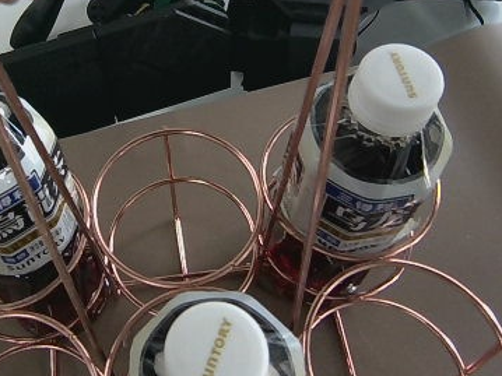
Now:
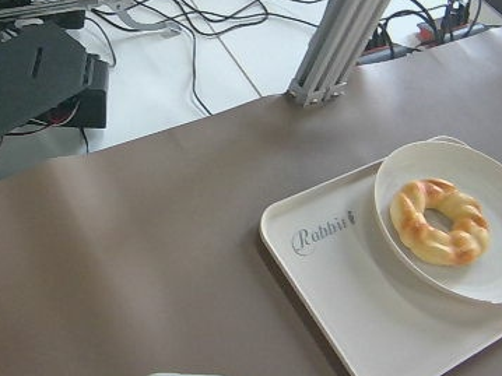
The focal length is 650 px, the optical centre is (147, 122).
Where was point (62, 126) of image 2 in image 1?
out of view
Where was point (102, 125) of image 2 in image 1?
out of view
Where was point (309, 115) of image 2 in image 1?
out of view
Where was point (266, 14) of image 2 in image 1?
out of view
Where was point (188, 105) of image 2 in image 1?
out of view
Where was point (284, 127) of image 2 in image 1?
out of view
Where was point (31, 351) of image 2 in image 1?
[498, 288]
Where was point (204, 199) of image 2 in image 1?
out of view
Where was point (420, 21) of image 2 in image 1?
out of view
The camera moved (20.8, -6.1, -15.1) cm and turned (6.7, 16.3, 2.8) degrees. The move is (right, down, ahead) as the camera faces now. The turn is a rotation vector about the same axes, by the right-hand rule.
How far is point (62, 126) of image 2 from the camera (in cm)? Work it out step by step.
Match in image 1: out of view, so can't triangulate
Depth by eye ~ 87.7 cm
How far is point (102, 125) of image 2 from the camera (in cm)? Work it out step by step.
Match in image 1: out of view, so can't triangulate
Depth by eye ~ 86.2 cm
